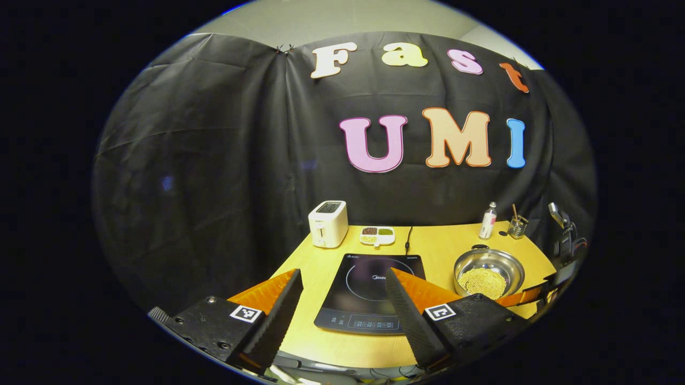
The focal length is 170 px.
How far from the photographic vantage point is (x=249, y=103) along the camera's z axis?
0.605 meters

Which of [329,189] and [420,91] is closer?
[420,91]

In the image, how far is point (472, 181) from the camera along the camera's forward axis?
2.082ft

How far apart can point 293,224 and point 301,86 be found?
0.898 m

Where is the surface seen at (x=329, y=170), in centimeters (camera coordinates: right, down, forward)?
(-7.0, -13.7, 83.4)

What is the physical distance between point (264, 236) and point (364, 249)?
48.9 centimetres

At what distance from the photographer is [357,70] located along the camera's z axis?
24.99 inches

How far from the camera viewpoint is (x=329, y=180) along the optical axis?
84.6 cm

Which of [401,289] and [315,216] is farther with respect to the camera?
[315,216]

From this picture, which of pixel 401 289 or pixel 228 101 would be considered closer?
pixel 401 289

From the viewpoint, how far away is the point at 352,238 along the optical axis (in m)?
0.741

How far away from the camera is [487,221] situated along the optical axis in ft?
1.700

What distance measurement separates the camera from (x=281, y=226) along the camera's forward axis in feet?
2.891

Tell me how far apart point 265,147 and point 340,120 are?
39.8cm

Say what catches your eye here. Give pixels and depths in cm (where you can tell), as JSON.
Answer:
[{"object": "cooktop", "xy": [374, 291], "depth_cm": 37.8}, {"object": "pot", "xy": [488, 271]}]

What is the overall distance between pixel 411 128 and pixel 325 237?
0.632 m

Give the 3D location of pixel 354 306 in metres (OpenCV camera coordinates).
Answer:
(0.027, 0.309, 0.335)

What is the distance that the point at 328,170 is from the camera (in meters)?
0.834
